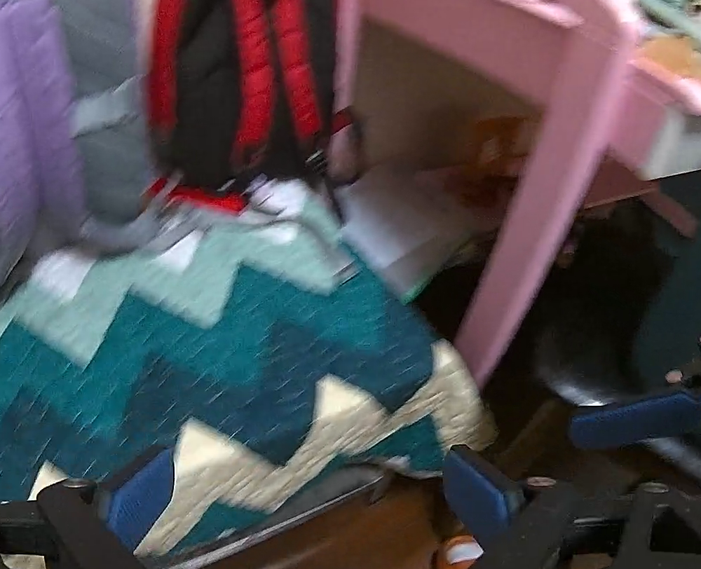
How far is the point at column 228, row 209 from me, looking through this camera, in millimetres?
698 mm
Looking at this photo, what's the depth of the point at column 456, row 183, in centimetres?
107.9 cm
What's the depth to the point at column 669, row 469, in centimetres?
49.2 cm
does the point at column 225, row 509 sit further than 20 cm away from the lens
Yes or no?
yes
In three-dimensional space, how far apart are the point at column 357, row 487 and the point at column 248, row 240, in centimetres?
39.3 cm
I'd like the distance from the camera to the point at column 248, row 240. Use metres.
0.677 m
